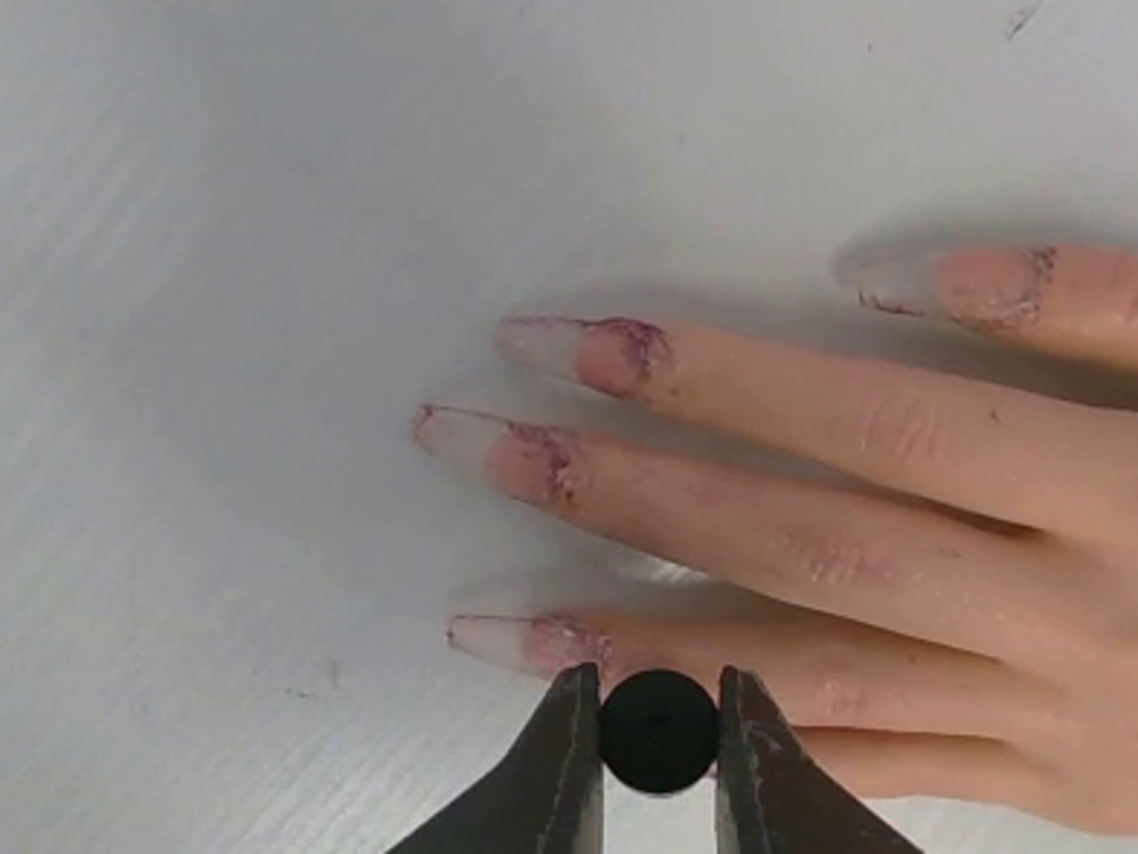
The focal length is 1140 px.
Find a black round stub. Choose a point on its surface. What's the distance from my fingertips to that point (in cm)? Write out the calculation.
Where the fingertips would meet: at (663, 696), depth ≈ 14.9 cm
Black round stub: at (660, 739), depth ≈ 13.7 cm
Forward = object depth - fingertip depth = 13.7 - 14.9 = -1.2 cm
Right of the fingertips ≈ 0.0 cm
Down from the fingertips ≈ 0.4 cm
Straight-line distance = √(forward² + right² + down²) = √((-1.2)² + 0.0² + 0.4²) = 1.3 cm
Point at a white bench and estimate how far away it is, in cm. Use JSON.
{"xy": [149, 257], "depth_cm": 15.3}
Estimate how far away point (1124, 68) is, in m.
0.174
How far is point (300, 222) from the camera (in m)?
0.156
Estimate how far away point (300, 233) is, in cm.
15.6
